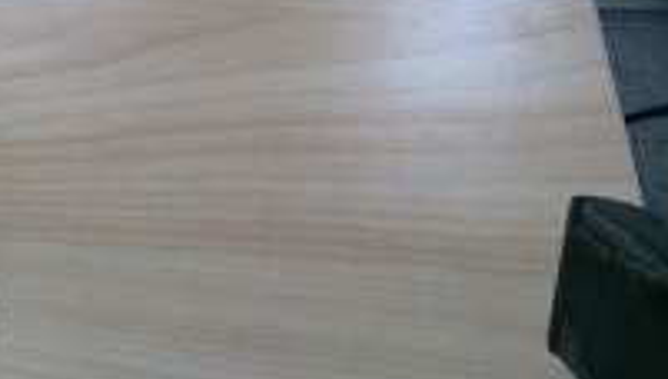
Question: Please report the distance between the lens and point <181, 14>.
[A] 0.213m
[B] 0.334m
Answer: A

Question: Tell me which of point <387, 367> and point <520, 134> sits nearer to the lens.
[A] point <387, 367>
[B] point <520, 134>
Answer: A

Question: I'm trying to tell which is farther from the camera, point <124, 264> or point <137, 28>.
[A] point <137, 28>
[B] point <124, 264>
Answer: A

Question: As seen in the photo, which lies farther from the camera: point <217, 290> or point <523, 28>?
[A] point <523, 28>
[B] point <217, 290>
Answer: A

